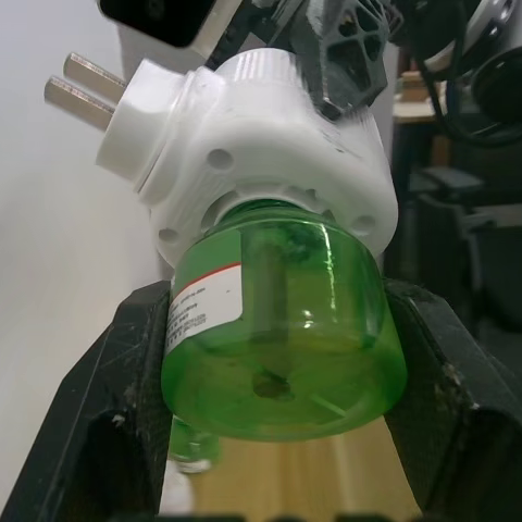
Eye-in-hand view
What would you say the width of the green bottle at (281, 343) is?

Around 3.8 cm.

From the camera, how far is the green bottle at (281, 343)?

Around 6.2 cm.

